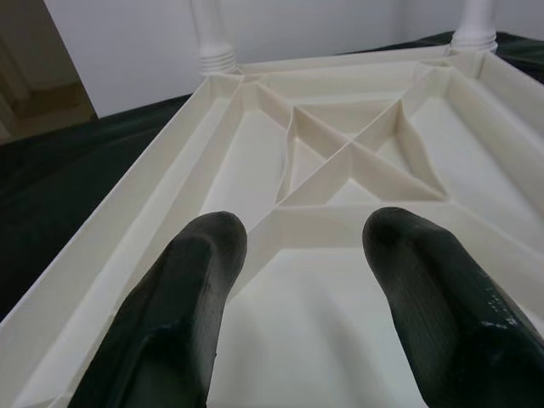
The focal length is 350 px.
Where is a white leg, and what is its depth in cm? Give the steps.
Position in the image: (218, 59)
Edge pixels: (198, 38), (225, 34)
Size in the image = sqrt((225 - 198)^2 + (38 - 34)^2) = 27 px
Physical size ≈ 3.4 cm
Depth = focal length * physical size / size in the image = 350 * 3.4 / 27 = 44.1 cm
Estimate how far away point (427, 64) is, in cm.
34.1
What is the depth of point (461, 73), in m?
0.339
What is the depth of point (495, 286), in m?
0.063
